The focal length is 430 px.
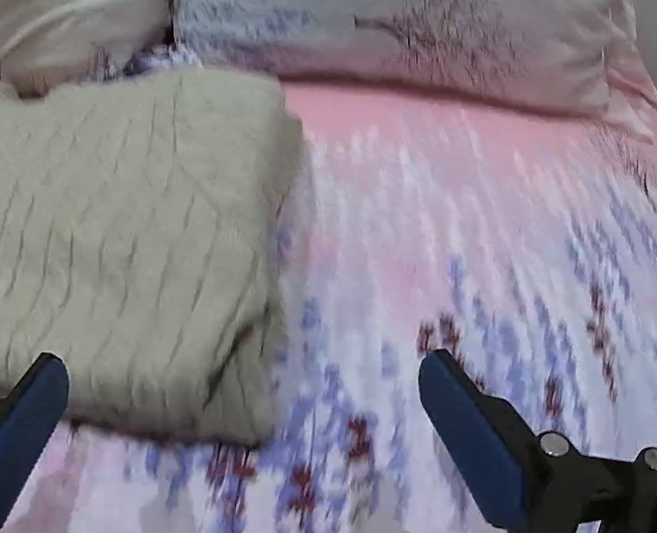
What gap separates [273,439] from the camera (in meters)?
0.153

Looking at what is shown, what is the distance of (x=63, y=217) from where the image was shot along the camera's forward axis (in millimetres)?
152

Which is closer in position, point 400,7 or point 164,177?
point 164,177

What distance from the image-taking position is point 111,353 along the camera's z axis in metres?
0.124

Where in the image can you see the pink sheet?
[525, 238]

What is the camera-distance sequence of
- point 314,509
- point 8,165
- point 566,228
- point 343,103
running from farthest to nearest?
point 343,103 > point 566,228 > point 8,165 > point 314,509

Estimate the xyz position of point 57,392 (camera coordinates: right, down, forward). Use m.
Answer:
(-0.069, 0.035, 0.092)

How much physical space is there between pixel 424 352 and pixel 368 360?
0.084ft

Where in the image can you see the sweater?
[81, 238]

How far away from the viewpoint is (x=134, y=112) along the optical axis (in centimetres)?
20.7

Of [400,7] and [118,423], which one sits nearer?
[118,423]

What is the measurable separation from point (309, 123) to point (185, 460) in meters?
0.222

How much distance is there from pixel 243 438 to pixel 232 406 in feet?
0.046

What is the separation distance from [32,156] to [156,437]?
0.510ft

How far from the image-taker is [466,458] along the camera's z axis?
0.091 metres

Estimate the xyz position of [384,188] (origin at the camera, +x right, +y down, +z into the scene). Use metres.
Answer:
(0.033, -0.045, 0.243)

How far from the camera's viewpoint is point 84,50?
0.271 metres

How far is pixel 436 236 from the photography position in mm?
226

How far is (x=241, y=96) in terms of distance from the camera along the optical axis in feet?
0.691
